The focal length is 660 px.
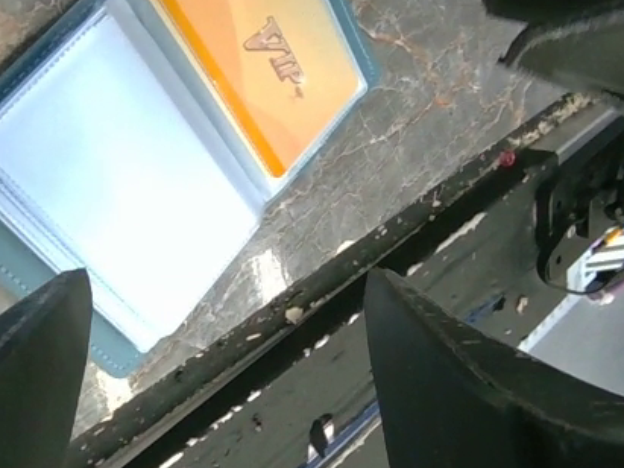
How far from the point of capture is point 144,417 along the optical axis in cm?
24.9

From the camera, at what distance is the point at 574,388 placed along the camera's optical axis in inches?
3.46

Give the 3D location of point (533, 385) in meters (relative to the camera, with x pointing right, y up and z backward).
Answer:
(0.028, -0.019, -0.088)

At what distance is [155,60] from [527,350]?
0.35m

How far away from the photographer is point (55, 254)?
0.605ft

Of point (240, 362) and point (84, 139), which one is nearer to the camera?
point (84, 139)

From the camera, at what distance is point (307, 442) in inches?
12.35

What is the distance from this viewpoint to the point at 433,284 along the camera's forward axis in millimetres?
354

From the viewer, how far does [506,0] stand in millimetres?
186

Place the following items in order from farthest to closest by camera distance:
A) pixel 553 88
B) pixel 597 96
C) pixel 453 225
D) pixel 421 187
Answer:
pixel 553 88, pixel 453 225, pixel 421 187, pixel 597 96

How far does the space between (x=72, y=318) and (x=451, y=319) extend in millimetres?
71

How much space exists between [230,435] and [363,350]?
0.08m

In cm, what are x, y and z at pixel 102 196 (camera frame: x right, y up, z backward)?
(-6.2, 1.1, -18.9)

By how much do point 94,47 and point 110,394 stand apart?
0.12 m

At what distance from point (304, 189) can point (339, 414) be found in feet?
0.40

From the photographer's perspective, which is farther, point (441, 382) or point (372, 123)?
point (372, 123)

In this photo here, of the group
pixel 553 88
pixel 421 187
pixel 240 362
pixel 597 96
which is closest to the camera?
pixel 597 96

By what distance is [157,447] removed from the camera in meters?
0.26

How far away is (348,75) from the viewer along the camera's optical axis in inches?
9.99

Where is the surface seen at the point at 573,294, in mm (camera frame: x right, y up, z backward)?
(174, -40, -469)

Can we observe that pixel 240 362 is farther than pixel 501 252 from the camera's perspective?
No

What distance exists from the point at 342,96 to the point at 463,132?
0.337ft

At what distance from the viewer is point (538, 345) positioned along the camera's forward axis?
46.5 cm
